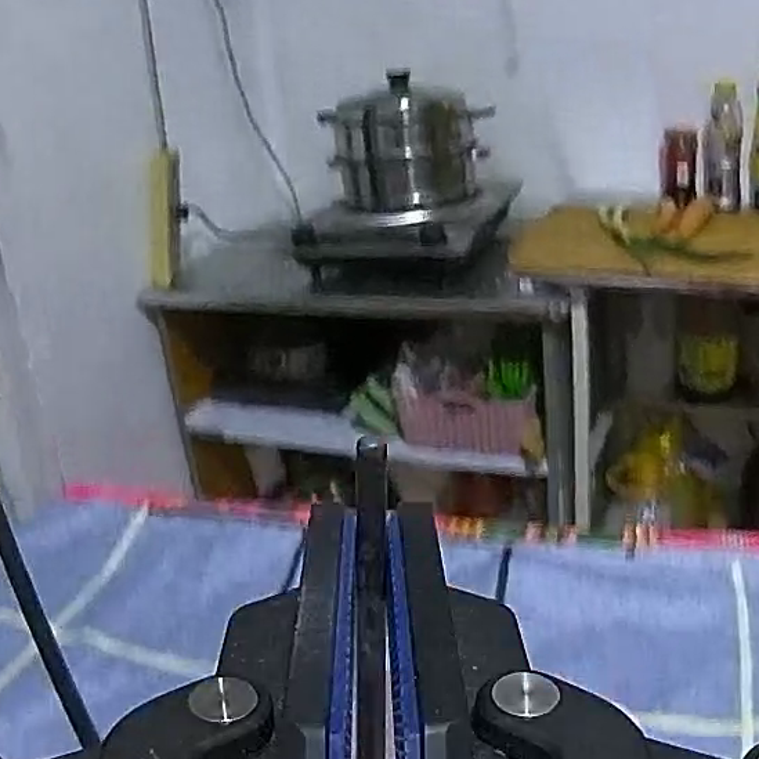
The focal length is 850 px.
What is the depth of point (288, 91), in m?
1.761
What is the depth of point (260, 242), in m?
1.631
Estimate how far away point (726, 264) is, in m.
1.096
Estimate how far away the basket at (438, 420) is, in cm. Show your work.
Physical size ≈ 22.4 cm
Edge pixels: (398, 416), (539, 428)
Size in the image = √((539 − 398)² + (428 − 416)²) = 142 px
Depth = focal length × physical size ÷ size in the image = 850 × 22.4 ÷ 142 = 134.1 cm
